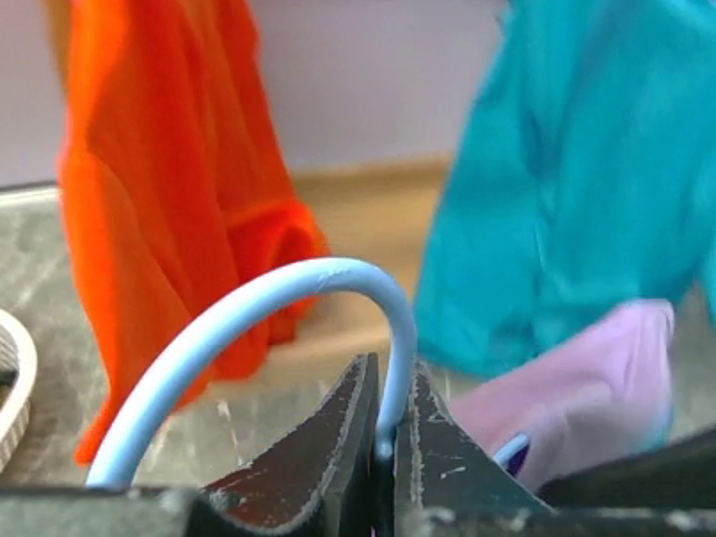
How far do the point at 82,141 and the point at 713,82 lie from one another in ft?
1.429

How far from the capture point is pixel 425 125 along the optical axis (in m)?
0.881

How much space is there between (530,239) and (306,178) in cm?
25.3

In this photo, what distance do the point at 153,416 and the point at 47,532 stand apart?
62mm

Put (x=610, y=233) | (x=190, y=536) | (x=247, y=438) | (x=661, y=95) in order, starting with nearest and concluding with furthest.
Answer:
(x=190, y=536)
(x=661, y=95)
(x=610, y=233)
(x=247, y=438)

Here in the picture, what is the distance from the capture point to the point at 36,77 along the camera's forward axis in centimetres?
70.4

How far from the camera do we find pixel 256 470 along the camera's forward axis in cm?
8.8

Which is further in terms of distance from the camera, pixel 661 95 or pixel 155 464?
pixel 155 464

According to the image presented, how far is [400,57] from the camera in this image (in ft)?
2.625

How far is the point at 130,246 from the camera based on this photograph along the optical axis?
0.326 metres

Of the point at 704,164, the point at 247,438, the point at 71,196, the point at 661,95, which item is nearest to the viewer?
the point at 71,196

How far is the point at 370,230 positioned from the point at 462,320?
0.181 m

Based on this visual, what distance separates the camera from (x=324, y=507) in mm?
71

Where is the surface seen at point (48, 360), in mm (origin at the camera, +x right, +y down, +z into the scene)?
(-283, 85, 662)

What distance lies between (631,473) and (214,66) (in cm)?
42.9

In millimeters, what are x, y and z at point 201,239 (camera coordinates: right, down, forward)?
(-101, -19, 465)

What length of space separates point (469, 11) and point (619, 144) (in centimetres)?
28.1

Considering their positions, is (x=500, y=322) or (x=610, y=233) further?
(x=500, y=322)

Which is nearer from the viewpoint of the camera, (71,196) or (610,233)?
(71,196)

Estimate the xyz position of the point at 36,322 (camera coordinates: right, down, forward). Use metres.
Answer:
(-0.304, 0.052, 0.686)

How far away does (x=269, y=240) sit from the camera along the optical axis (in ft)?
1.848

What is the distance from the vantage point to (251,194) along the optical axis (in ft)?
2.131

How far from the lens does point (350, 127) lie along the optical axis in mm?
852
